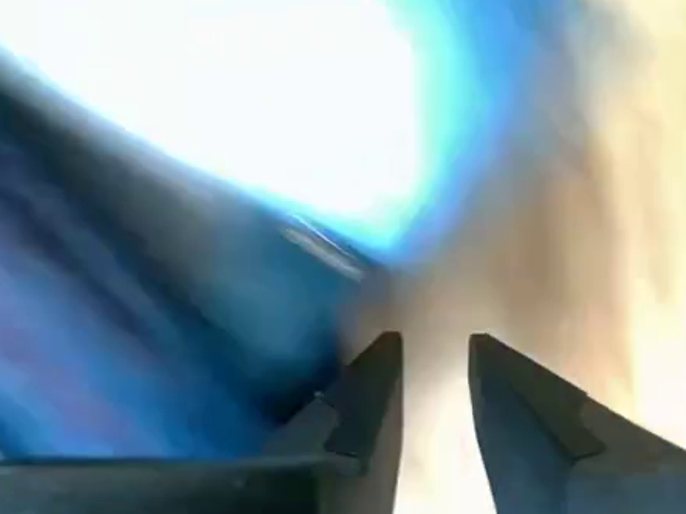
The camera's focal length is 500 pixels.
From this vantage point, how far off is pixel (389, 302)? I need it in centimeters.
The camera is 13 centimeters from pixel (389, 302).

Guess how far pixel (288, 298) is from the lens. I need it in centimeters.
It's about 12 centimeters away.

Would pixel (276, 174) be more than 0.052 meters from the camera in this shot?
yes

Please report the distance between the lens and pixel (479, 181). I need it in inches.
I'd say 5 inches.

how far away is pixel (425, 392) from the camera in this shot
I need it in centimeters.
Somewhere near 13 centimeters.

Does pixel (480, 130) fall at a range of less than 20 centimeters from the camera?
yes

